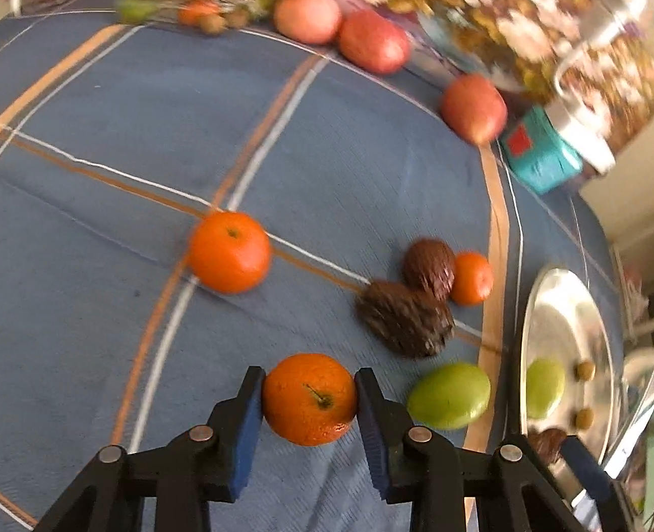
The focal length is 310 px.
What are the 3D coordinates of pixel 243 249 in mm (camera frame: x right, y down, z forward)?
(-36, -8, 131)

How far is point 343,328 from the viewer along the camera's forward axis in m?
0.165

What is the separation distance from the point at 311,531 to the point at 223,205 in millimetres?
184

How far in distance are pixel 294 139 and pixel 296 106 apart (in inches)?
1.49

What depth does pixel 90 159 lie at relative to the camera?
144 millimetres

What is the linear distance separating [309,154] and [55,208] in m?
0.167

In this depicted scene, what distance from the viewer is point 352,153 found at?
216 mm

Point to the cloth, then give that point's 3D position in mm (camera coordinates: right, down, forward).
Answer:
(74, 251), at (-132, -11, 124)

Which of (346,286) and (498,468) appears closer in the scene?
(498,468)

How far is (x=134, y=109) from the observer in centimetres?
16.8

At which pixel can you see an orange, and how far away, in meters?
(310, 399), 0.097 meters

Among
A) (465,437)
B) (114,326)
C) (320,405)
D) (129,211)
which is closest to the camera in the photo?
(320,405)

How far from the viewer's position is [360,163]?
21.5 centimetres

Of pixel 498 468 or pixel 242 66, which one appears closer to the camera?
pixel 498 468

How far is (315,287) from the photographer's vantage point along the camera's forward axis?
0.167 metres

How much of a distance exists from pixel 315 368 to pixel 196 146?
15.3 centimetres

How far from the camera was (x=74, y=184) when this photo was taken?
0.443ft

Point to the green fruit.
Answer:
[450, 395]

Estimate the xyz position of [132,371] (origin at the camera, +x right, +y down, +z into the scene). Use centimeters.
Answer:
(-9.0, 4.7, 11.7)

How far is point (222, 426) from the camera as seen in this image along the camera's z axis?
7.5 cm
